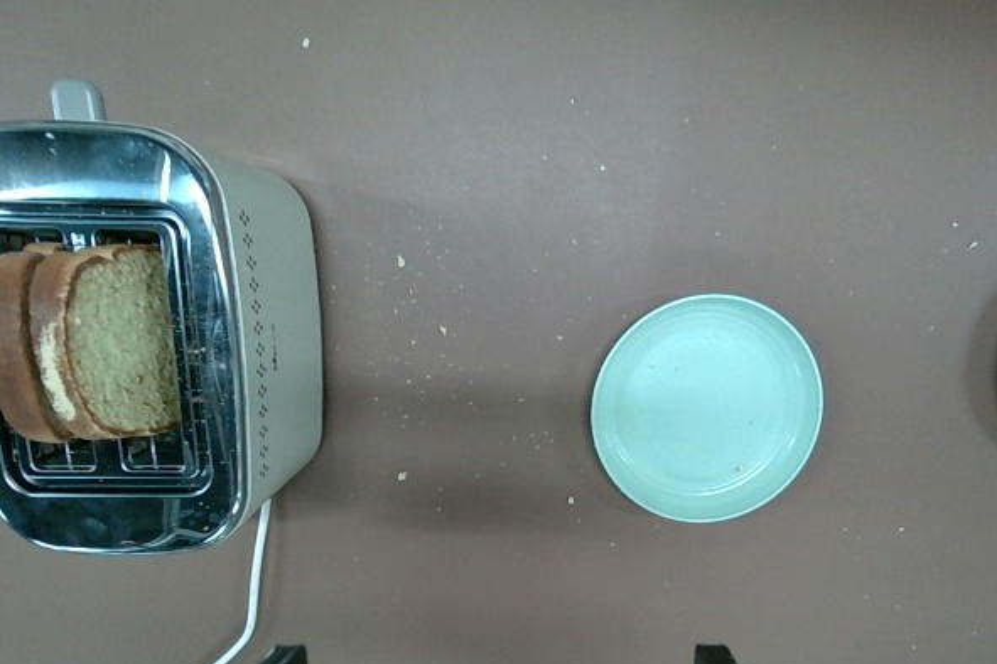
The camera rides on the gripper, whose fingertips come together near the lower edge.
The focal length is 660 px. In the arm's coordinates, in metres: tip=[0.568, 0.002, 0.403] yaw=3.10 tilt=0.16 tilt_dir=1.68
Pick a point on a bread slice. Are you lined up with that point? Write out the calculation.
Bread slice: pixel (98, 299)
Going straight down, the gripper lands at: (521, 368)
Error right in the picture: about -0.217 m
Error up in the picture: about 0.079 m
Picture right, in the arm's axes = (cos(yaw), sin(yaw)) = (cos(3.10), sin(3.10)) = (-0.999, 0.042)
Picture up, in the arm's axes = (-sin(yaw), cos(yaw)) = (-0.042, -0.999)
Move = error right * picture right + error up * picture up = -0.217 * (-0.999, 0.042) + 0.079 * (-0.042, -0.999) = (0.213, -0.088) m
New position = tip + move = (0.568, 0.002) + (0.213, -0.088) = (0.781, -0.086) m
Distance to move = sqrt(0.213^2 + (-0.088)^2) = 0.230 m
Lined up (within 0.02 m)? 0.230 >= 0.02, so no
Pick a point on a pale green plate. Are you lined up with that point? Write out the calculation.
Pale green plate: pixel (705, 396)
Going straight down, the gripper lands at: (521, 368)
Error right in the picture: about 0.159 m
Error up in the picture: about -0.028 m
Picture right, in the arm's axes = (cos(yaw), sin(yaw)) = (cos(3.10), sin(3.10)) = (-0.999, 0.042)
Picture up, in the arm's axes = (-sin(yaw), cos(yaw)) = (-0.042, -0.999)
Move = error right * picture right + error up * picture up = 0.159 * (-0.999, 0.042) + (-0.028) * (-0.042, -0.999) = (-0.158, 0.035) m
New position = tip + move = (0.568, 0.002) + (-0.158, 0.035) = (0.410, 0.037) m
Distance to move = sqrt((-0.158)^2 + 0.035^2) = 0.162 m
Lined up (within 0.02 m)? 0.162 >= 0.02, so no
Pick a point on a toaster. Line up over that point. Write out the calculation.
Toaster: pixel (88, 181)
Going straight down, the gripper lands at: (521, 368)
Error right in the picture: about -0.227 m
Error up in the picture: about 0.141 m
Picture right, in the arm's axes = (cos(yaw), sin(yaw)) = (cos(3.10), sin(3.10)) = (-0.999, 0.042)
Picture up, in the arm's axes = (-sin(yaw), cos(yaw)) = (-0.042, -0.999)
Move = error right * picture right + error up * picture up = -0.227 * (-0.999, 0.042) + 0.141 * (-0.042, -0.999) = (0.221, -0.150) m
New position = tip + move = (0.568, 0.002) + (0.221, -0.150) = (0.789, -0.148) m
Distance to move = sqrt(0.221^2 + (-0.150)^2) = 0.267 m
Already lined up (within 0.02 m)? 0.267 >= 0.02, so no
